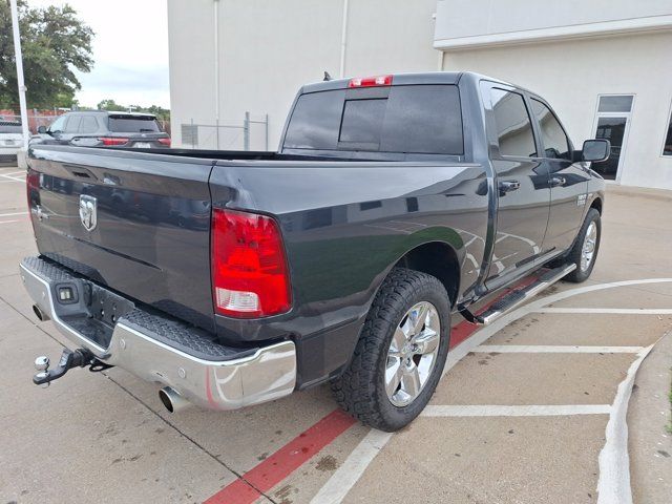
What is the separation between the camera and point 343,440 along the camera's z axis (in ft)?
8.66

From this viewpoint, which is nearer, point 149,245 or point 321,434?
point 149,245

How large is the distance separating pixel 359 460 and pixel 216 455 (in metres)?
0.73

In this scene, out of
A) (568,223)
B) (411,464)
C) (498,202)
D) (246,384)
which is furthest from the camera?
(568,223)

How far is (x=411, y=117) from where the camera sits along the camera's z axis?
3.34 m

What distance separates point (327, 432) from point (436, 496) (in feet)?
2.33

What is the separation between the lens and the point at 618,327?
431cm

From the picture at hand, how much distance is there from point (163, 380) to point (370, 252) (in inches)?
40.3

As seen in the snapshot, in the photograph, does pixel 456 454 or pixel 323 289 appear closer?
pixel 323 289

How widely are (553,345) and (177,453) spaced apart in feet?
9.54

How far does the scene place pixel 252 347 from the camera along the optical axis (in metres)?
1.89

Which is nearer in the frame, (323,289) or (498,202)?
(323,289)

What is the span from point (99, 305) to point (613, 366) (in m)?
3.42

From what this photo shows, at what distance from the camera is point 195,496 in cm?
221

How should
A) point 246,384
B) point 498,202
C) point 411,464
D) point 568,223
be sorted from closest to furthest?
point 246,384 → point 411,464 → point 498,202 → point 568,223

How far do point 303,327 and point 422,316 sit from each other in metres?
0.96

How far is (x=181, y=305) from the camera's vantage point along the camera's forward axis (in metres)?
2.05

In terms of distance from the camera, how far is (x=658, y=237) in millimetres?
8523

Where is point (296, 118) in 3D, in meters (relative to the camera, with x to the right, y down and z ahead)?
(-0.33, -1.12, 4.08)

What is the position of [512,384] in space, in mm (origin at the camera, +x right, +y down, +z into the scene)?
(1176, 883, 3254)

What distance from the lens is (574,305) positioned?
489cm

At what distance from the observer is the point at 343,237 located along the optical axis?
6.83ft

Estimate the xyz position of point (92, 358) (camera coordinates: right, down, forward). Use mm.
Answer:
(-1194, 523, 2404)
